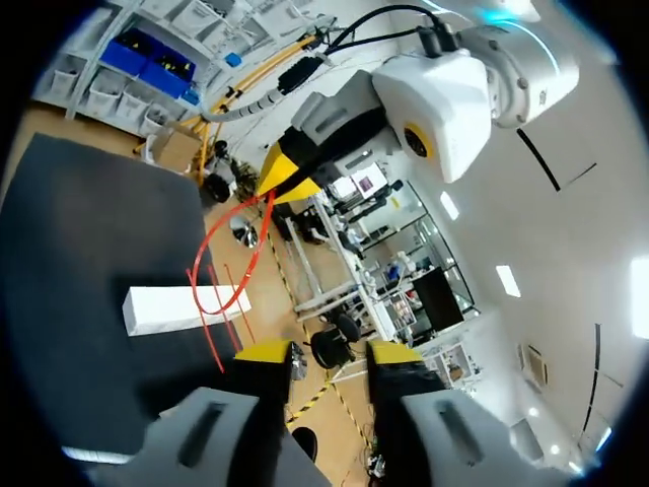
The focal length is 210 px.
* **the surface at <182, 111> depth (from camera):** 1.42 meters
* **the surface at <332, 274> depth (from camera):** 3.61 meters
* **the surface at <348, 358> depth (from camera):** 2.38 meters
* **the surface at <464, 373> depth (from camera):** 3.37 meters
